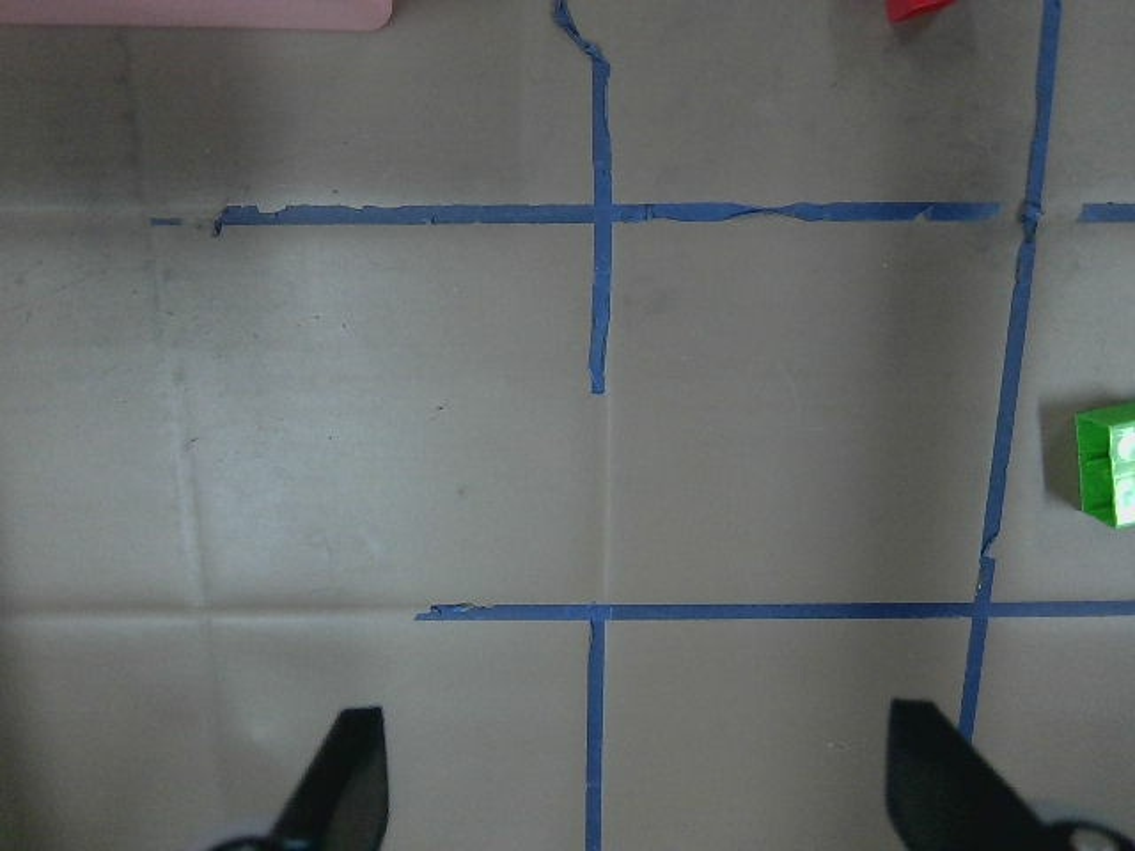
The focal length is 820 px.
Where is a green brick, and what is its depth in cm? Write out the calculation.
Position in the image: (1107, 465)
Edges: (1104, 406), (1104, 522)
Span in the image = 522 - 406 = 116 px
True span ≈ 6.7 cm
Distance from the camera = focal length · true span / span in the image = 820 · 6.7 / 116 = 47.4 cm
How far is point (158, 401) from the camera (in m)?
0.476
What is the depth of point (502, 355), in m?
0.472
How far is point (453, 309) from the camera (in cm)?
46.6
